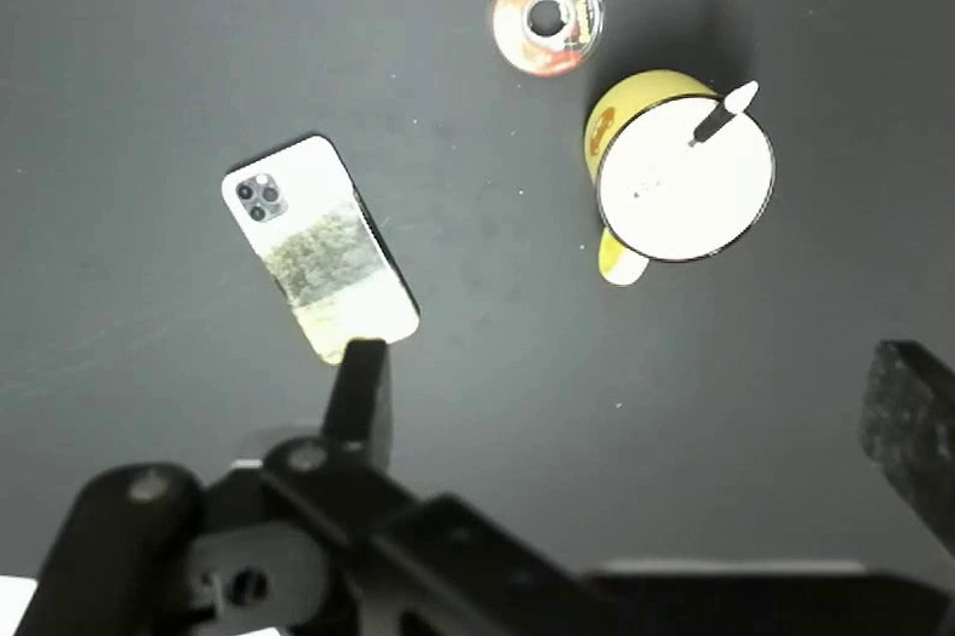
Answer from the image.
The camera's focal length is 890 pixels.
Sweeping a sheet leftward across the whole view, which ends up covered last: the phone or the cup? -> the phone
Suppose I flip the picture like a mirror. Where does the cup land relative to the phone: right or left? -> left
